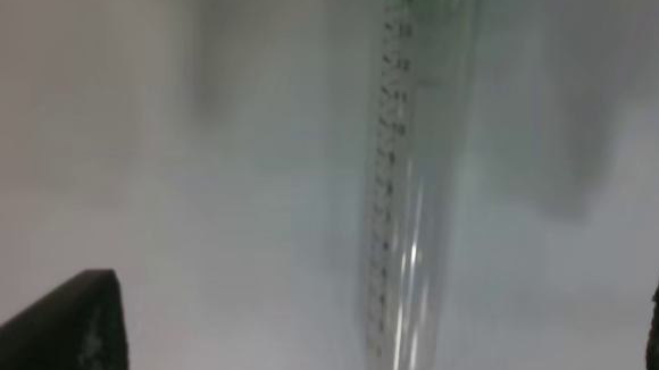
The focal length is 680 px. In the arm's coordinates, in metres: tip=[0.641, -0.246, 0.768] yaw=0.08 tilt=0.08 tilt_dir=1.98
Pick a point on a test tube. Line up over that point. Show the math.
Test tube: pixel (422, 174)
Where the gripper would land: (385, 231)
Gap right in the image ~ 0.008 m
Gap up in the image ~ 0.013 m
Image right, in the arm's axes = (cos(yaw), sin(yaw)) = (cos(0.08), sin(0.08)) = (0.997, 0.080)
Image up, in the arm's axes = (-sin(yaw), cos(yaw)) = (-0.080, 0.997)
Move = gap right * image right + gap up * image up = 0.008 * (0.997, 0.080) + 0.013 * (-0.080, 0.997) = (0.007, 0.014) m
Goal = tip + move = (0.641, -0.246) + (0.007, 0.014) = (0.648, -0.232) m
Distance to move = sqrt(0.007**2 + 0.014**2) = 0.016 m
Lined up to begin with (within 0.02 m)? 0.016 < 0.02, so yes
